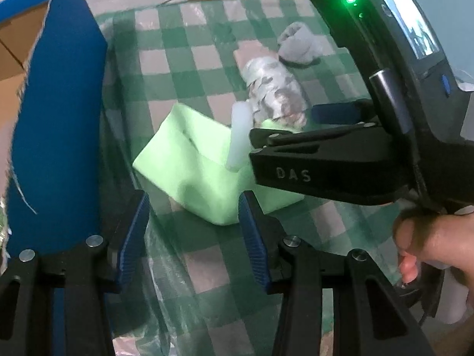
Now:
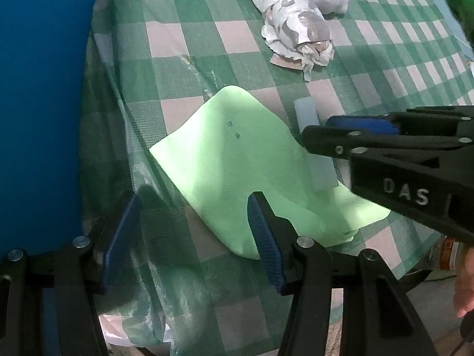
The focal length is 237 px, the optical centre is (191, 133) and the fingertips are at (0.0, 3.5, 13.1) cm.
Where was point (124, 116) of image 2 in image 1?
[134, 185]
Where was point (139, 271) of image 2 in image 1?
[149, 302]
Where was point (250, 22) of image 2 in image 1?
[237, 94]
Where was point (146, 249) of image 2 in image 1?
[154, 285]
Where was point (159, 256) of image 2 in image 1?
[164, 291]
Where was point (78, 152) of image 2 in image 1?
[98, 212]
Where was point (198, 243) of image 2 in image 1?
[195, 281]
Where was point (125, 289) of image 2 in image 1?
[138, 316]
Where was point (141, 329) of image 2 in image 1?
[151, 347]
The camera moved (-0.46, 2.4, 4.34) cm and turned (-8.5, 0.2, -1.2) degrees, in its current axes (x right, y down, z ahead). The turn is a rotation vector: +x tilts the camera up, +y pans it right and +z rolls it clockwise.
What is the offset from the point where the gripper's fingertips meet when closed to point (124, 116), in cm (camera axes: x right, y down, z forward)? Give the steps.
Match in image 1: (134, 185)
Lens distortion: too large to triangulate
Depth ≈ 14.5 cm
Right of the camera ≈ -4.3 cm
Down from the camera ≈ -1.1 cm
Offset = (right, down, depth) - fingertips = (-4.3, -1.1, 14.5) - (0.0, 3.5, 13.1) = (-4.3, -4.6, 1.4) cm
Is that point where the fingertips would close? no
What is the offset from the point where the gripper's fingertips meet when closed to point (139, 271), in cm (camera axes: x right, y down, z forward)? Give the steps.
Match in image 1: (149, 302)
Lens distortion: too large to triangulate
Depth ≈ 12.5 cm
Right of the camera ≈ -3.2 cm
Down from the camera ≈ 8.4 cm
Offset = (right, down, depth) - fingertips = (-3.2, 8.4, 12.5) - (0.0, 3.5, 13.1) = (-3.2, 4.9, -0.6) cm
Is that point where the fingertips would close? no
